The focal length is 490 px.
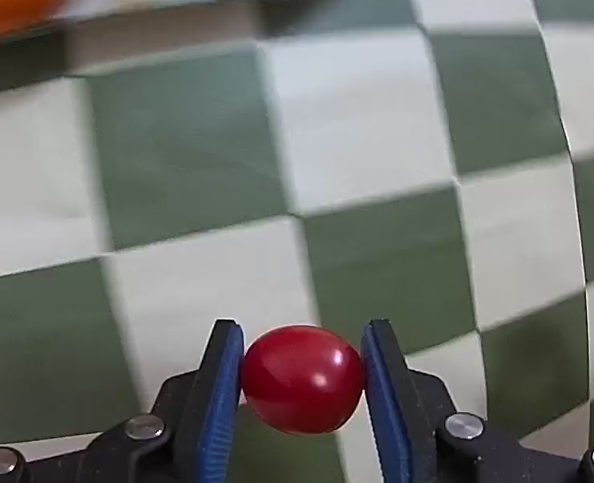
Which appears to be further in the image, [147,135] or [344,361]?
[147,135]

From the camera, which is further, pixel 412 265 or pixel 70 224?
pixel 412 265

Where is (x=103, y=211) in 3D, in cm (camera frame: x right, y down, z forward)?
(-8.1, -1.2, 19.4)

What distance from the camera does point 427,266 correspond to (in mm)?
224

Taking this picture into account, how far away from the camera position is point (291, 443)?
0.214 m

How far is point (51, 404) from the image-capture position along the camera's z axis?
7.53 inches

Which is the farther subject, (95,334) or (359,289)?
(359,289)

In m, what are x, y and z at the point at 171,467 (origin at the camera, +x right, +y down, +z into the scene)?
(-0.021, 0.038, 0.074)

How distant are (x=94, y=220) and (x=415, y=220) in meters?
0.142

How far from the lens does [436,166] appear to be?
224 millimetres

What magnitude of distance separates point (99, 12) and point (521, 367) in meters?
0.268

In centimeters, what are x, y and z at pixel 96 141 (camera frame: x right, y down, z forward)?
(-8.4, -4.1, 19.2)

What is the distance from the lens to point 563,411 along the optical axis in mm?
248

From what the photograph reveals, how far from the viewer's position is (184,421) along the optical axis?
8.4 centimetres

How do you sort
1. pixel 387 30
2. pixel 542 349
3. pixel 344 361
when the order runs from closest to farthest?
pixel 344 361 < pixel 387 30 < pixel 542 349

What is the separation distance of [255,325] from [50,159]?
113 millimetres

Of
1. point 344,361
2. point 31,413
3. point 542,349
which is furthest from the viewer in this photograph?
point 542,349

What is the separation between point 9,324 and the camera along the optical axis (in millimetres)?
186

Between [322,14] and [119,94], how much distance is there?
99 mm

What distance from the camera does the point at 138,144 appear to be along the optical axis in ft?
0.641

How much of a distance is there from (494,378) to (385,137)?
0.136 meters

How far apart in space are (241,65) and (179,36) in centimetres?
3.1

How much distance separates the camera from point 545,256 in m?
0.239
